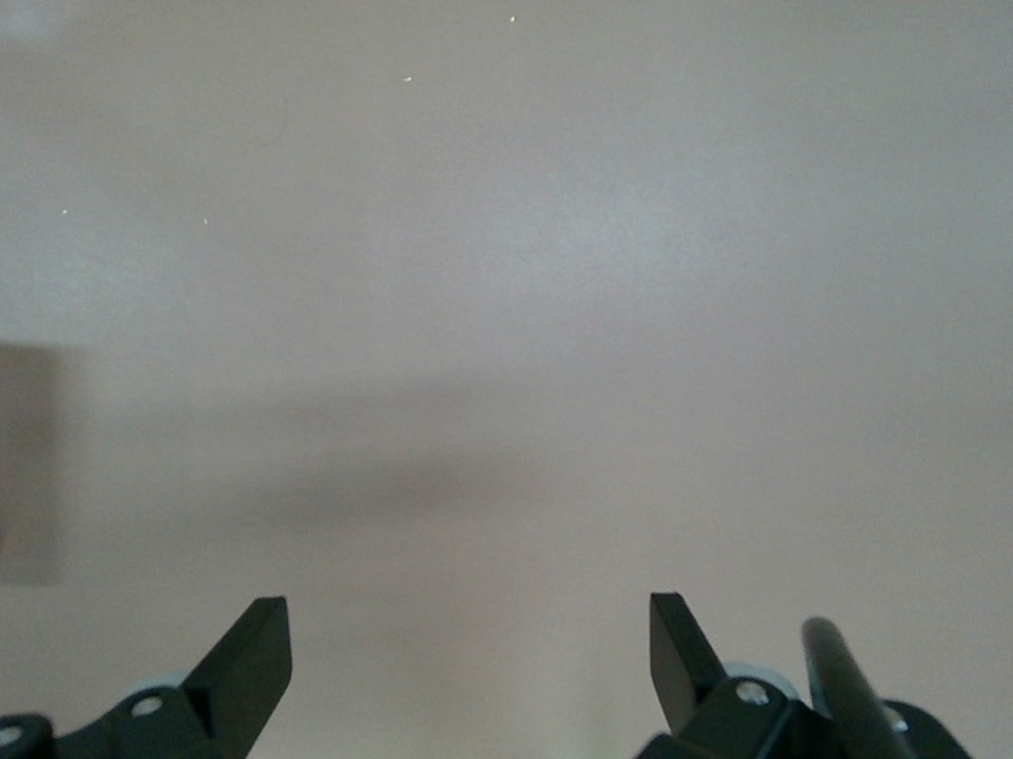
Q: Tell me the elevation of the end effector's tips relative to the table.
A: To bring its tips level with the table, the hand must descend 46.1 centimetres.
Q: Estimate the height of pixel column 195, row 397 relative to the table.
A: Measured up from the table, pixel column 195, row 397 is at 0.0 centimetres.
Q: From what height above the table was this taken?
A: The camera is 61.6 centimetres above the table.
